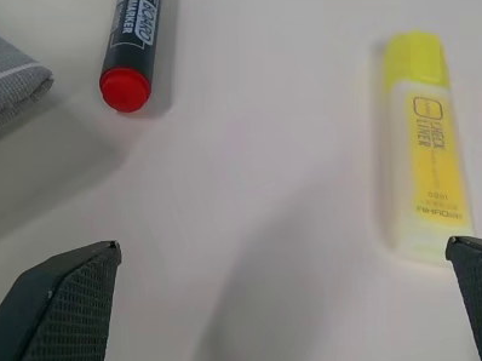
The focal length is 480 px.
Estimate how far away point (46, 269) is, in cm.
7.7
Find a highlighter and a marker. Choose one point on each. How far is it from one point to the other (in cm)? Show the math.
Highlighter: pixel (424, 142), depth: about 18.1 cm
Marker: pixel (135, 21), depth: about 18.3 cm
Gap across the image: about 12.0 cm
Depth gap = 18.3 - 18.1 = 0.2 cm
Straight-line distance = sqrt(gap across the image^2 + depth gap^2) = sqrt(12.0^2 + 0.2^2) = 12.0 cm
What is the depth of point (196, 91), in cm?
19.5
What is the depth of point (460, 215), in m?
0.165
